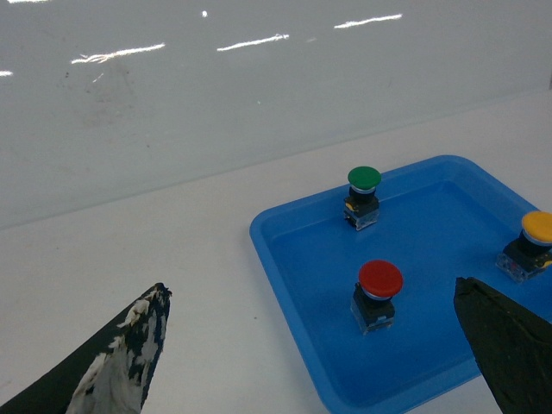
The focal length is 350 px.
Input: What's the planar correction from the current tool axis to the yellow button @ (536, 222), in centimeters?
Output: 23.7 cm to the right / 10.5 cm down.
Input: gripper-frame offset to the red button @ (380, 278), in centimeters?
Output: 7.6 cm to the right / 12.8 cm down / 15.4 cm forward.
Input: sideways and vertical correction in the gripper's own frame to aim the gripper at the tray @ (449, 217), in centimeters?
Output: 20.7 cm to the right / 15.9 cm down.
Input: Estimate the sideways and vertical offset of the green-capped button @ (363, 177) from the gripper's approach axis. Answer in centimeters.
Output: 8.5 cm to the right / 9.5 cm down.
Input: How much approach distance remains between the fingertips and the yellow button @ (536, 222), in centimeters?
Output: 20.7 cm.
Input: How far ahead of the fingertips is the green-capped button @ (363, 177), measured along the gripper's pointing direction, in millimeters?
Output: 290 mm.
